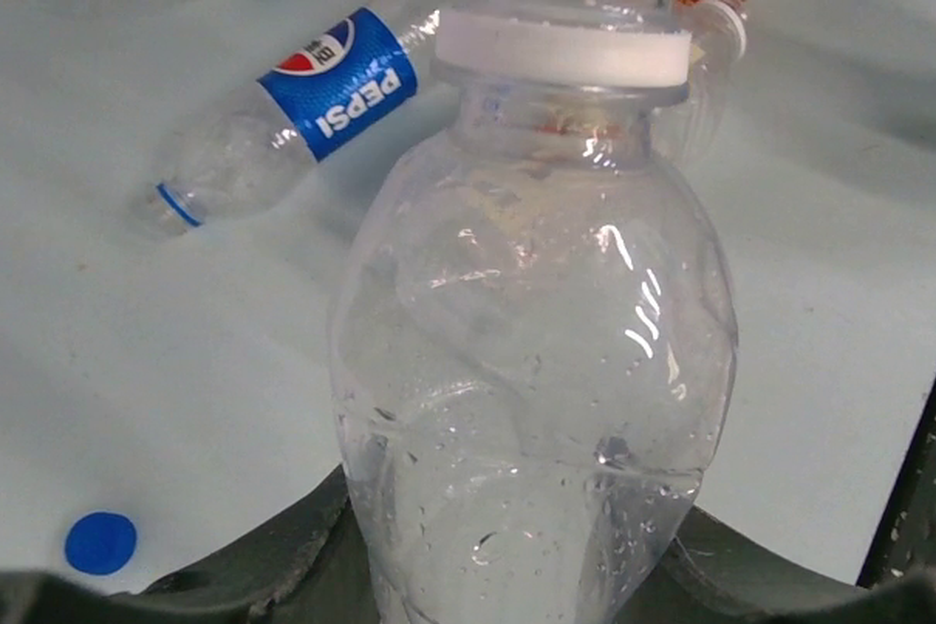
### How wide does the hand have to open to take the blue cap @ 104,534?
About 3.4 cm, judging by the image.

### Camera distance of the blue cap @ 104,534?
Approximately 32.9 cm.

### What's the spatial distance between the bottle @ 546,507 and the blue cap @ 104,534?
My estimate is 33.0 cm.

